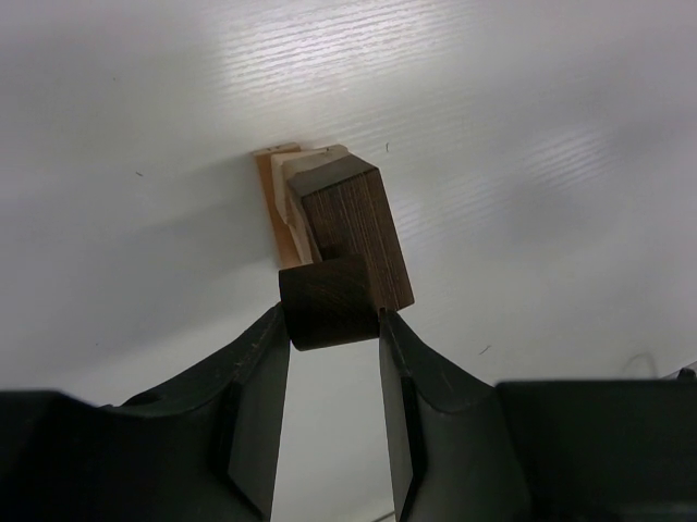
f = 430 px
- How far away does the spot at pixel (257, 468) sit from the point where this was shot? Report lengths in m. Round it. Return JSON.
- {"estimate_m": 0.10}
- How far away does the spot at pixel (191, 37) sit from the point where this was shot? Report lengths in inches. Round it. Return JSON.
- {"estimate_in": 8}
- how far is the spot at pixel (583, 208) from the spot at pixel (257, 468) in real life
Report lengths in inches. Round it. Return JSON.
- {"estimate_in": 12}
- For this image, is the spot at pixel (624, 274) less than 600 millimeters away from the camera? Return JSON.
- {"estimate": true}
